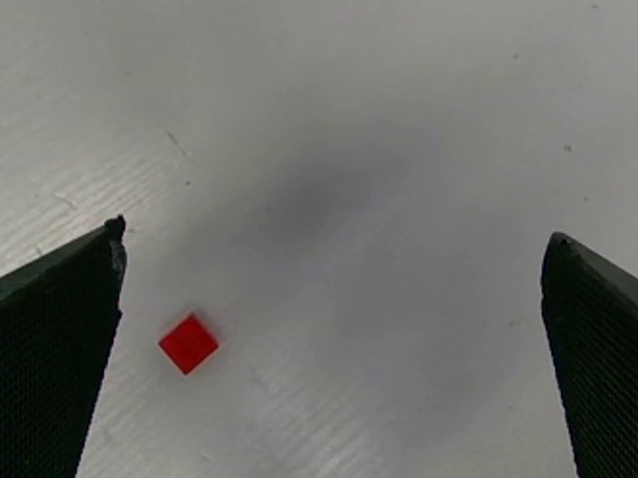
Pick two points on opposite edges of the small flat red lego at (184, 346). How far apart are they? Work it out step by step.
Physical size: about 1.8 cm
Edge pixels: (170, 360), (207, 327)
Apparent size = sqrt((207 - 170)^2 + (360 - 327)^2) = 50 px
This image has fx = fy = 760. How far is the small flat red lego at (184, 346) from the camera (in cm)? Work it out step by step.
Depth = focal length * physical size / apparent size = 760 * 1.8 / 50 = 27.4 cm
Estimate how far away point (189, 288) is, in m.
0.286
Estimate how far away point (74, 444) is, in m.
0.125
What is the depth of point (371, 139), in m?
0.306
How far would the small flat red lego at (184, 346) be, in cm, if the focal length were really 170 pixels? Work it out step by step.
Depth = focal length * physical size / apparent size = 170 * 1.8 / 50 = 6.1 cm
